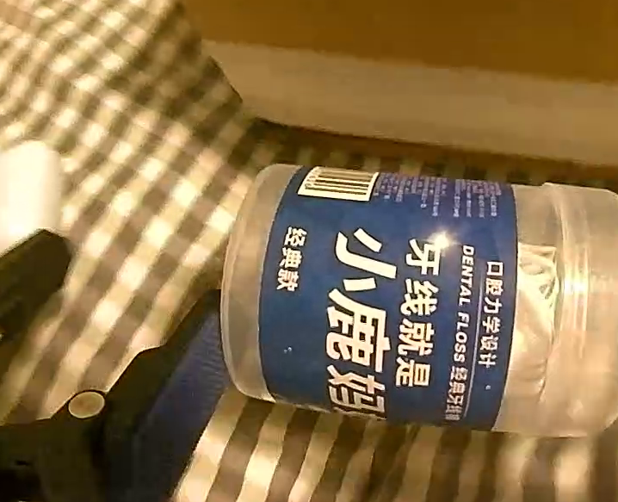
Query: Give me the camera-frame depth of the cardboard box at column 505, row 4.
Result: approx. 11.6 centimetres
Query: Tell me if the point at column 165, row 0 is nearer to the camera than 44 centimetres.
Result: yes
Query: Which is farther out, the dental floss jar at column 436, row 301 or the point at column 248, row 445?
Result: the point at column 248, row 445
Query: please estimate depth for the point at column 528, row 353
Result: approx. 9.6 centimetres
